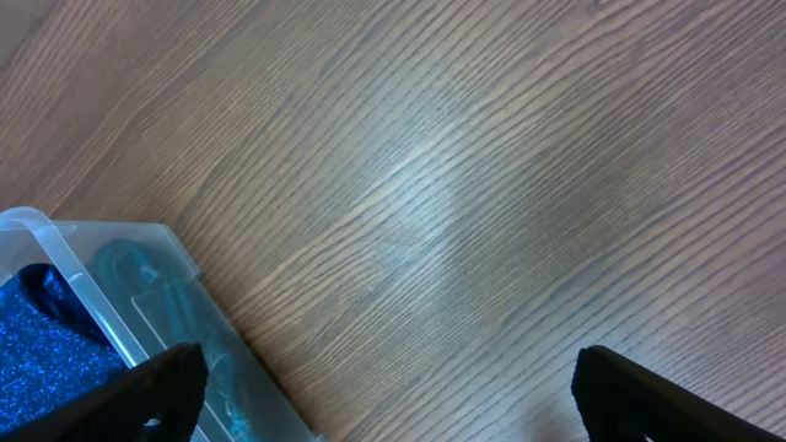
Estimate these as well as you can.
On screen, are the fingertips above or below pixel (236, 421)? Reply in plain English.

The fingertips appear above pixel (236, 421) in the image.

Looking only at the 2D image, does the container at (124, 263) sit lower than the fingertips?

No.

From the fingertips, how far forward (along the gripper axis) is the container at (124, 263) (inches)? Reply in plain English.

About 8.5 in, forward only.

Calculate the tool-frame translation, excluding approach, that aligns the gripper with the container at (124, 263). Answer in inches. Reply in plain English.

The sideways and vertical offset from the gripper's axis to the container at (124, 263) is 8.9 in to the left and 4.0 in down.

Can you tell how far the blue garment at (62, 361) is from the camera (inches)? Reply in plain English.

About 11.9 in from the camera.

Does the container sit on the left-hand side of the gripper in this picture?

Yes.

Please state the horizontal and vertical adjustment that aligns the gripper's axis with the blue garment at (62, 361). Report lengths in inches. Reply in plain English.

Move the gripper 9.9 in to the left and 6.0 in down.

